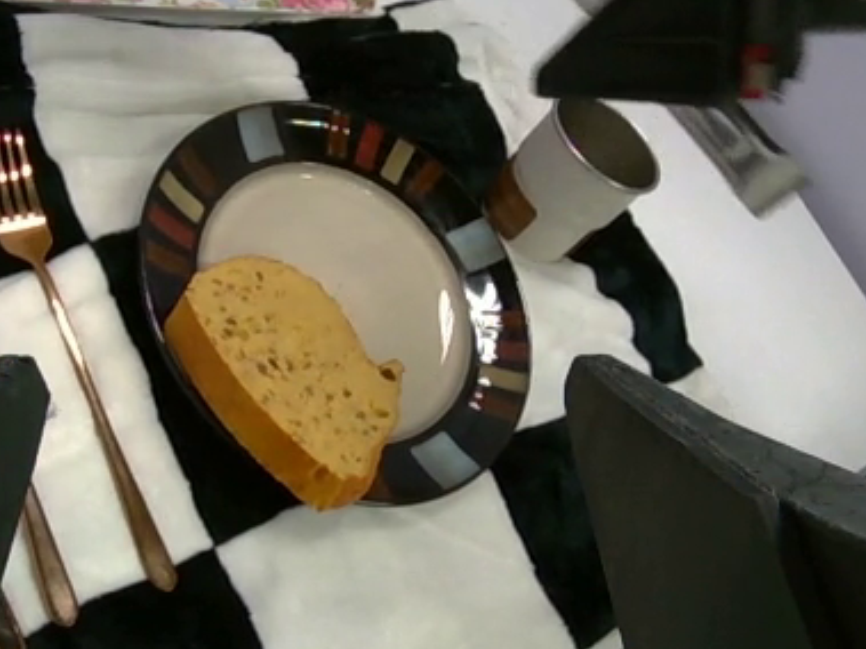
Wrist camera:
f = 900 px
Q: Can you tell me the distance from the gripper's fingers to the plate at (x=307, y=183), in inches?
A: 13.4 inches.
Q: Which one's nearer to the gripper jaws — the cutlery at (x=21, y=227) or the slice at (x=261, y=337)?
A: The slice.
